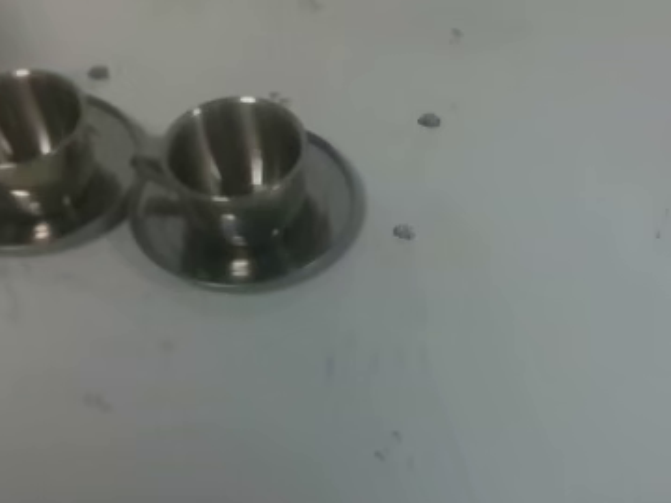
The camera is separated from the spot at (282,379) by 43.2cm.
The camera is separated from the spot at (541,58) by 54.6cm.
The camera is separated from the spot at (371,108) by 53.0cm.
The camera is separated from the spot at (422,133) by 51.8cm.
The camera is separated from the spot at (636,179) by 49.0cm.
